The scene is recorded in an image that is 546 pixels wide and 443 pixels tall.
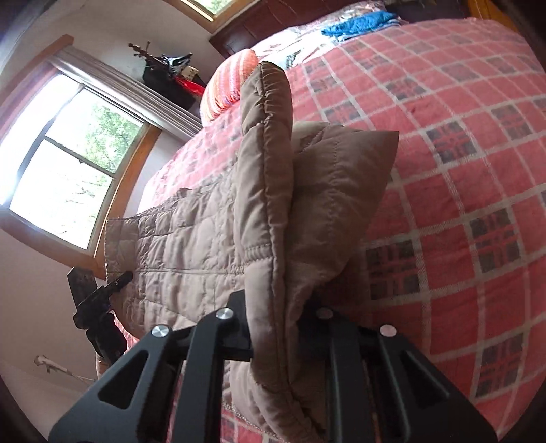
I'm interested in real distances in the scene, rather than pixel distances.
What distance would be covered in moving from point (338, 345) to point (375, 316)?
70 millimetres

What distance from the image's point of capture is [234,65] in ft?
3.280

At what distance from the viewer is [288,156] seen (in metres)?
0.099

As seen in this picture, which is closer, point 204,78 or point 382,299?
point 382,299

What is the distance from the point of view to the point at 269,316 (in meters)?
0.074

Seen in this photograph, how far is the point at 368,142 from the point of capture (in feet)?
0.348

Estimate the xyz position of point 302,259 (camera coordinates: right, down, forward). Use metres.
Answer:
(0.012, 0.017, 0.090)

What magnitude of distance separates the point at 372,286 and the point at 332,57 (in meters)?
0.350

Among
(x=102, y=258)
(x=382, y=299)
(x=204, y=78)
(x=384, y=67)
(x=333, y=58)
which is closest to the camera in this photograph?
(x=382, y=299)

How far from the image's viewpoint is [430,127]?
0.125 meters

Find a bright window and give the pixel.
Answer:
[65,164]

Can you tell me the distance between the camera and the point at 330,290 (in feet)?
0.460

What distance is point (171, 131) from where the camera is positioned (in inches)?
61.79

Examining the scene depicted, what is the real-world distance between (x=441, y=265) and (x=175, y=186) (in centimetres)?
50.9

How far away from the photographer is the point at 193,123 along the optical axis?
1.693 m

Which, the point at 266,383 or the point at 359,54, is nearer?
the point at 266,383

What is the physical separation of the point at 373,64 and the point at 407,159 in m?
0.173

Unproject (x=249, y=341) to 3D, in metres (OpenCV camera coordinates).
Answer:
(-0.010, 0.048, 0.072)
